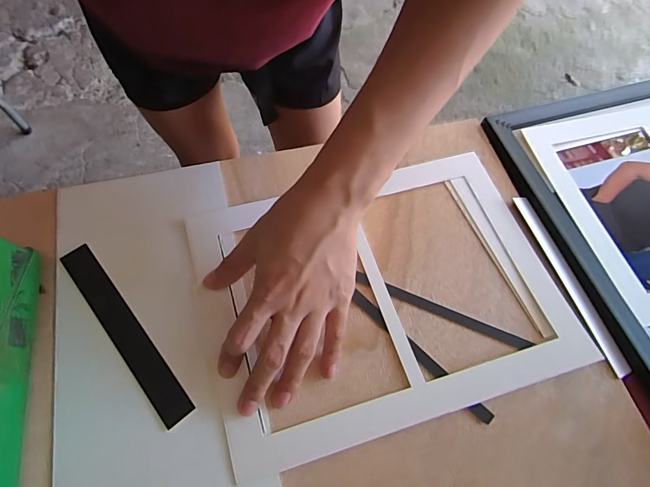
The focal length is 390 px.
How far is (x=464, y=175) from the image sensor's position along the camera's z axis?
40.9 cm

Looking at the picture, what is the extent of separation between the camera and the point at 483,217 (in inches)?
15.36

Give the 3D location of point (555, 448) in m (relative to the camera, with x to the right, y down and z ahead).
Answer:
(0.176, 0.157, 0.312)

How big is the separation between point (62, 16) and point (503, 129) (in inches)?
73.43

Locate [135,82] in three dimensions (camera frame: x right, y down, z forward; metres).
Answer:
(-0.259, -0.220, 0.510)

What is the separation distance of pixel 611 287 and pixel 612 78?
5.563ft

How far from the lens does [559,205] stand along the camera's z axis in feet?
1.319

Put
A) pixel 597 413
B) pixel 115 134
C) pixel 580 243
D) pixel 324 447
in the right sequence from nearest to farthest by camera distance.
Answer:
pixel 324 447 < pixel 597 413 < pixel 580 243 < pixel 115 134

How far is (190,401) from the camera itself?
0.295 metres

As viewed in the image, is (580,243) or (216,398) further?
(580,243)

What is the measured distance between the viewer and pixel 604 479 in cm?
30.7

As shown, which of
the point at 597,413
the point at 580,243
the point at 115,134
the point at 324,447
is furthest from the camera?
the point at 115,134

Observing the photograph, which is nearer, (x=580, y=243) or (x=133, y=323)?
(x=133, y=323)

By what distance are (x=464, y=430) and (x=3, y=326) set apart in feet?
1.149

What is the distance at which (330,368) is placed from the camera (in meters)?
0.309

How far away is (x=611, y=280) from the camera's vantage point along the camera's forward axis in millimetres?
374

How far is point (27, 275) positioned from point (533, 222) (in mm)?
455

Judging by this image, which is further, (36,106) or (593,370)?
(36,106)

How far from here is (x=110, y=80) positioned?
1391mm

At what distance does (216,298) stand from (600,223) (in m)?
0.377

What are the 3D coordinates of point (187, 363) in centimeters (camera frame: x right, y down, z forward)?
(-11.0, 9.5, 30.7)

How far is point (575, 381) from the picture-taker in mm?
334

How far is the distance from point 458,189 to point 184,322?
0.291 metres
